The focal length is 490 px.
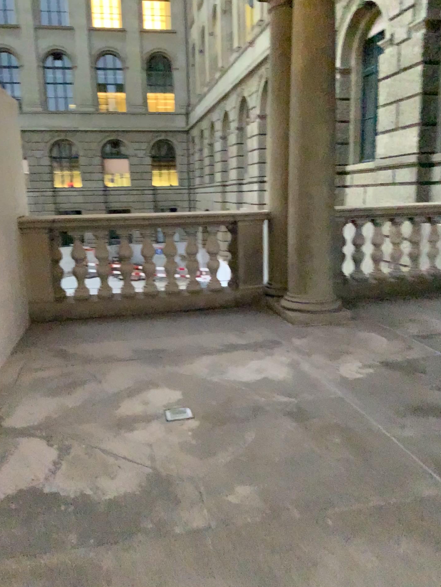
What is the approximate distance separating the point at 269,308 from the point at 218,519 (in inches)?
129

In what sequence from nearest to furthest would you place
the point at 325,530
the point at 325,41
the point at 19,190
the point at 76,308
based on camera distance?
the point at 325,530, the point at 325,41, the point at 19,190, the point at 76,308

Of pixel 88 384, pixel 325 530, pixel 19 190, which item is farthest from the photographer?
pixel 19 190

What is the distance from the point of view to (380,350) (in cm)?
375

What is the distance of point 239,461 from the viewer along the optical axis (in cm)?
223

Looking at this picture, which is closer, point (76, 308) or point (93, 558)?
point (93, 558)

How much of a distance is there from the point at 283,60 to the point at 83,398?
3671 millimetres

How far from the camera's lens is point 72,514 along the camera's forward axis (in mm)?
1874

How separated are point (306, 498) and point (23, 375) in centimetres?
225

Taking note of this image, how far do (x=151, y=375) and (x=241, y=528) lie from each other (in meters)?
1.69

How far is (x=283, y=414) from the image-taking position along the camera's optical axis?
2701 mm

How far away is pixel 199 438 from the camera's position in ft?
8.04

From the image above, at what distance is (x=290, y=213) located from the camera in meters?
4.48

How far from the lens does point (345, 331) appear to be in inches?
166

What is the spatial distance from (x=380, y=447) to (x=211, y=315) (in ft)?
8.94

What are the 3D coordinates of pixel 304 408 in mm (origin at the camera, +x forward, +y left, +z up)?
(2781, -471, -645)

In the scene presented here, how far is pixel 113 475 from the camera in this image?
7.01 feet

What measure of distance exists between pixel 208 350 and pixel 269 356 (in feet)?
1.62

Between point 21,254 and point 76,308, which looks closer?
point 21,254

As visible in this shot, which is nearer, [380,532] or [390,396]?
[380,532]

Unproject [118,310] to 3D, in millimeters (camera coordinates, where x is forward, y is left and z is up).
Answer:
(4872, 1007, -170)

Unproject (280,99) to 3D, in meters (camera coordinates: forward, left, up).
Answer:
(4.77, -0.59, 1.89)

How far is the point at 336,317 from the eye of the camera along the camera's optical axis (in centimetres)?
459
